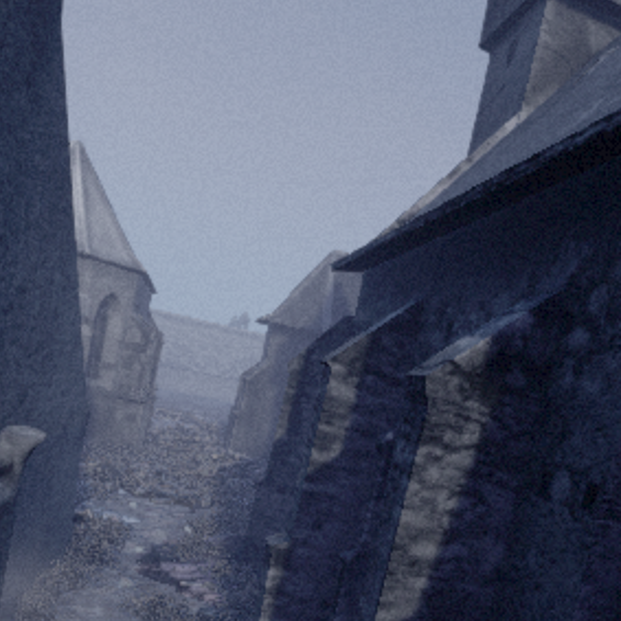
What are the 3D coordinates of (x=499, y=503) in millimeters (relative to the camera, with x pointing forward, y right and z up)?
(6230, 1775, -1815)

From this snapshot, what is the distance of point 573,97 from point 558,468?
7.47 metres

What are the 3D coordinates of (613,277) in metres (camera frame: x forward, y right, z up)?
(5.63, 2.50, 0.27)

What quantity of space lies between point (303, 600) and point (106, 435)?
2278 centimetres

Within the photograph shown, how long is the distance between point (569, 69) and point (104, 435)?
76.8ft

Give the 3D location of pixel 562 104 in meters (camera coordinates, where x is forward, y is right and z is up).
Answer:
(11.68, 4.12, 3.22)

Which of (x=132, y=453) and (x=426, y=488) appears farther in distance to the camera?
(x=132, y=453)

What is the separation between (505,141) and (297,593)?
9313mm

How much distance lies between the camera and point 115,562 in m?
14.6

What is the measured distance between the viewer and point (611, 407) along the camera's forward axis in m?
5.13

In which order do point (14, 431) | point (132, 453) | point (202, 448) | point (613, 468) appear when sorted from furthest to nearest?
1. point (202, 448)
2. point (132, 453)
3. point (14, 431)
4. point (613, 468)

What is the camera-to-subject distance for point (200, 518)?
19.9 metres

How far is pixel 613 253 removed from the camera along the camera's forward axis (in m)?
5.74

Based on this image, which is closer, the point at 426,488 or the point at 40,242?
the point at 426,488

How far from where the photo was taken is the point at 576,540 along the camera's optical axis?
5070 mm

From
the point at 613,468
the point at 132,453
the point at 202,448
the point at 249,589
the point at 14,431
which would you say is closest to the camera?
the point at 613,468

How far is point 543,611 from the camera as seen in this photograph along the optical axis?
17.2ft

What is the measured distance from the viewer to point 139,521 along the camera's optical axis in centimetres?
1914

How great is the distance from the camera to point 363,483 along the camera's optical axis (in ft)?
34.0

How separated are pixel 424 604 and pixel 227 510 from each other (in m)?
15.7

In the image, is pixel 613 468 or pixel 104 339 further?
pixel 104 339

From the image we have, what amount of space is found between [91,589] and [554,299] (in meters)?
10.7

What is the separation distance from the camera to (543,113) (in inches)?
519
